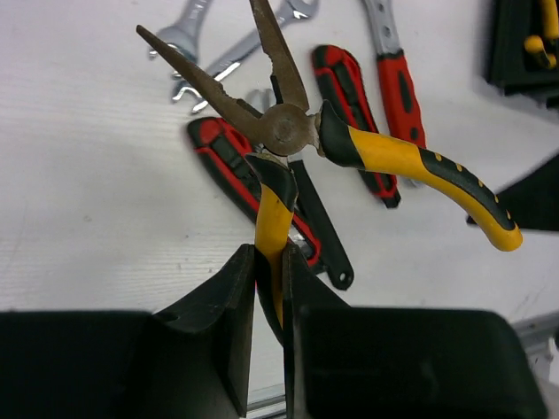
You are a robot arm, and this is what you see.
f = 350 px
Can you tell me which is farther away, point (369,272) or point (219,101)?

point (369,272)

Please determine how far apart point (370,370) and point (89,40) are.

approx. 252 mm

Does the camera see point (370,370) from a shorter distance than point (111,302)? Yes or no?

yes

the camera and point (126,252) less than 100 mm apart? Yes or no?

no

